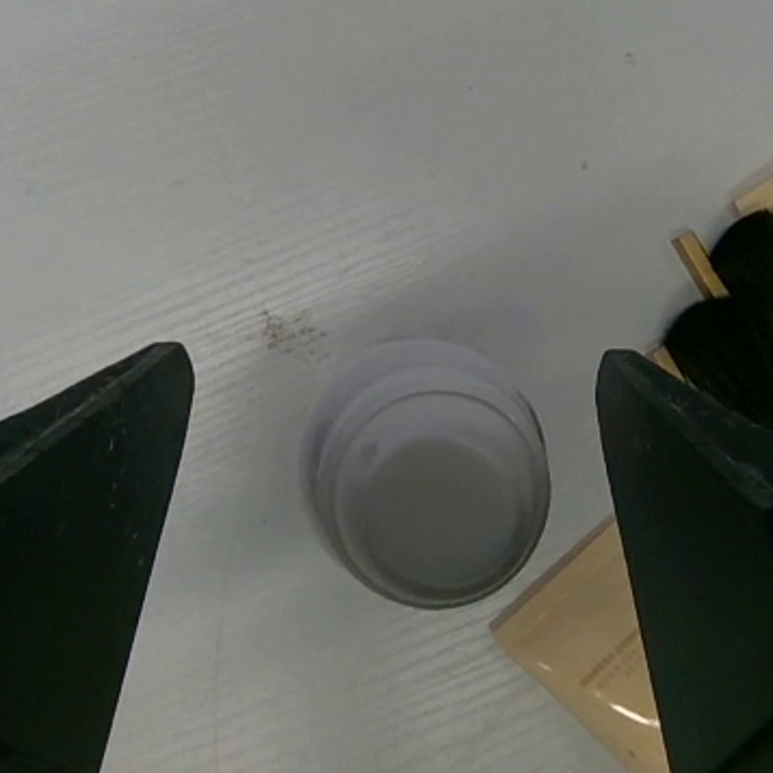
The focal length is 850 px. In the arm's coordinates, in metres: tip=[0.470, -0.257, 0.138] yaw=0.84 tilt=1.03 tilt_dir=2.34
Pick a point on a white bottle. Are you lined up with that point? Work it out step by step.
White bottle: at (429, 494)
Spot straight below the gripper: (393, 364)
Offset right in the image ~ 0.002 m
Offset up in the image ~ -0.019 m
Image right, in the arm's axes = (cos(yaw), sin(yaw)) = (cos(0.84), sin(0.84)) = (0.667, 0.745)
Image up, in the arm's axes = (-sin(yaw), cos(yaw)) = (-0.745, 0.667)
Move = offset right * image right + offset up * image up = 0.002 * (0.667, 0.745) + (-0.019) * (-0.745, 0.667) = (0.015, -0.011) m
New position = tip + move = (0.470, -0.257) + (0.015, -0.011) = (0.485, -0.268) m
Distance to move = sqrt(0.015**2 + (-0.011)**2) = 0.019 m
Lined up (within 0.02 m)? 0.019 < 0.02, so yes
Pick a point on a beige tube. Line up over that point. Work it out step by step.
Beige tube: at (596, 657)
Spot straight below the gripper: (393, 364)
Offset right in the image ~ 0.068 m
Offset up in the image ~ -0.082 m
Image right, in the arm's axes = (cos(yaw), sin(yaw)) = (cos(0.84), sin(0.84)) = (0.667, 0.745)
Image up, in the arm's axes = (-sin(yaw), cos(yaw)) = (-0.745, 0.667)
Move = offset right * image right + offset up * image up = 0.068 * (0.667, 0.745) + (-0.082) * (-0.745, 0.667) = (0.106, -0.004) m
New position = tip + move = (0.470, -0.257) + (0.106, -0.004) = (0.576, -0.261) m
Distance to move = sqrt(0.106**2 + (-0.004)**2) = 0.106 m
Lined up before moving (within 0.02 m)? 0.106 >= 0.02, so no
